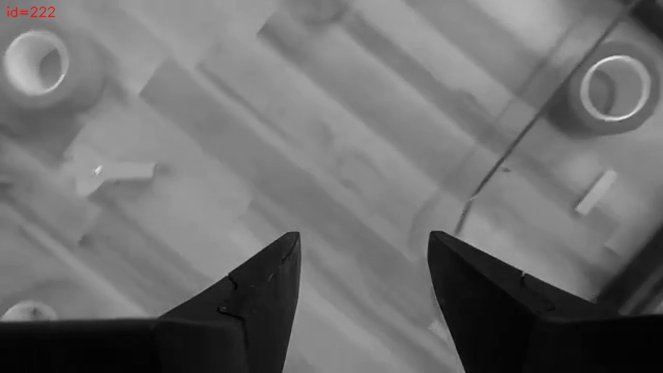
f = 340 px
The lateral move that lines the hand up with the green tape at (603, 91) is 18.7 cm to the right.
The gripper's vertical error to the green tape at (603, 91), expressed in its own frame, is 3.6 cm up.
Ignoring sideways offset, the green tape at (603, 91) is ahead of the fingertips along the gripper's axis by 16.1 cm.
